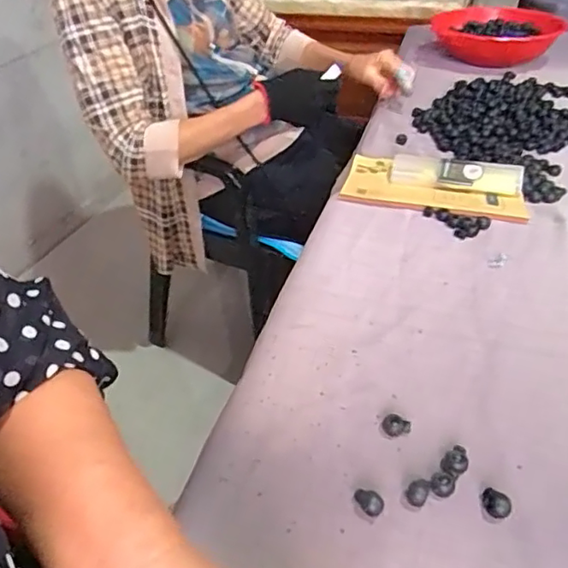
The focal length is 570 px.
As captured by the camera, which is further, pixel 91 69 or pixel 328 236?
pixel 91 69

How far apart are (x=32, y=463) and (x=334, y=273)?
13.98 inches

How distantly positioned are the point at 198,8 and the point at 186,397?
0.737m

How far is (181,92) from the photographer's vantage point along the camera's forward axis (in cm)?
90.9

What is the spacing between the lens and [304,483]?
0.395m

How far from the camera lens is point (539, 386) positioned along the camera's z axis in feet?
1.521

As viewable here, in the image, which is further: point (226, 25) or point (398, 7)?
point (398, 7)

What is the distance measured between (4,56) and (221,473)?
4.139 feet

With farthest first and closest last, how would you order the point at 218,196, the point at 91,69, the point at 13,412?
1. the point at 218,196
2. the point at 91,69
3. the point at 13,412

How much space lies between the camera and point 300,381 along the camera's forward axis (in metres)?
0.464

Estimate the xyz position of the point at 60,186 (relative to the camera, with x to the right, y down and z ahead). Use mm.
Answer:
(-638, -277, 1586)

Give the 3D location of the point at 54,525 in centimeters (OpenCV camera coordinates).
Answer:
(-11.2, 11.8, 27.7)

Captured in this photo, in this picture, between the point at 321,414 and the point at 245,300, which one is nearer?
the point at 321,414

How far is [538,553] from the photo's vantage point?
0.360 metres

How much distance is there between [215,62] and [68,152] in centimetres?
78.1

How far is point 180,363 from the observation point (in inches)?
48.39

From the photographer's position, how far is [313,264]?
59.1 cm

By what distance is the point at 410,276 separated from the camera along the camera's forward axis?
1.889ft

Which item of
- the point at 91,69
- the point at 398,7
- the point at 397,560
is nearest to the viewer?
the point at 397,560

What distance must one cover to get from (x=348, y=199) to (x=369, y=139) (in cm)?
27.4

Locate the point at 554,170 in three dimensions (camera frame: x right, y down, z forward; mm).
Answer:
(362, -152, 779)

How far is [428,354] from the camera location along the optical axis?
0.488 meters

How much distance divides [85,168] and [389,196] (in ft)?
3.803
